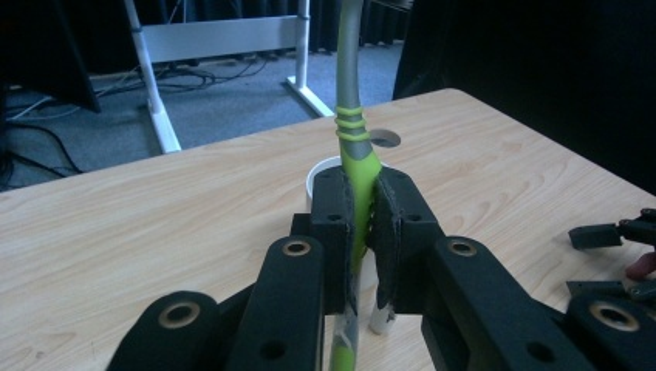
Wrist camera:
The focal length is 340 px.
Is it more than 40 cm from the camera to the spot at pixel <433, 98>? Yes
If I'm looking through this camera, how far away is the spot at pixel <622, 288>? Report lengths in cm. Maybe 28 cm.
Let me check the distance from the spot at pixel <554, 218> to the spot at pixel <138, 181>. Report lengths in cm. Estimated: 48 cm.
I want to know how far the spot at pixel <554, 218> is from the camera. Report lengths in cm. Looks like 39 cm.
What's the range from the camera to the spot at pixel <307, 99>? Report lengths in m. Maybe 1.68 m.
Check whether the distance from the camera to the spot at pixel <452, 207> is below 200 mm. No
